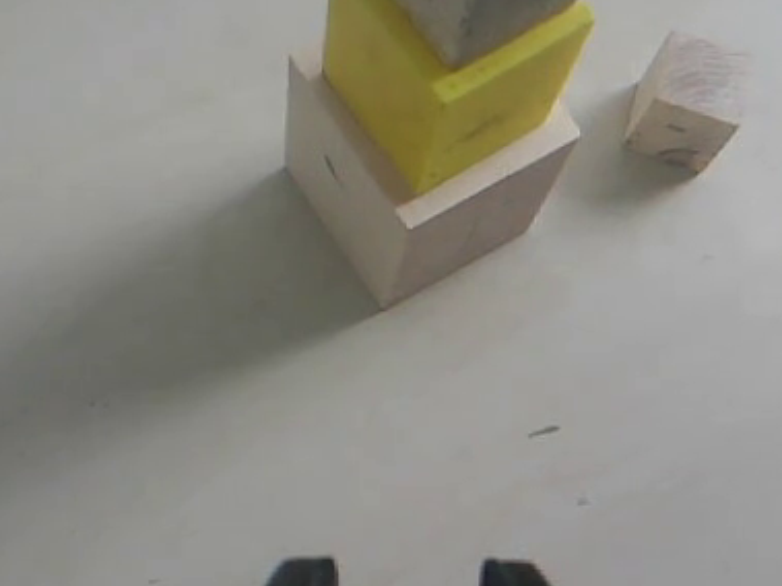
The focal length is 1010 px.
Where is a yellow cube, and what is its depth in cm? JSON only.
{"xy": [438, 120], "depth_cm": 31.4}
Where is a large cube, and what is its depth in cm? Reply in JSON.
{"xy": [401, 240], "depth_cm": 36.9}
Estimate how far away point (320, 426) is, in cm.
40.9
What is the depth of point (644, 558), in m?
0.407
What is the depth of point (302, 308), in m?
0.426
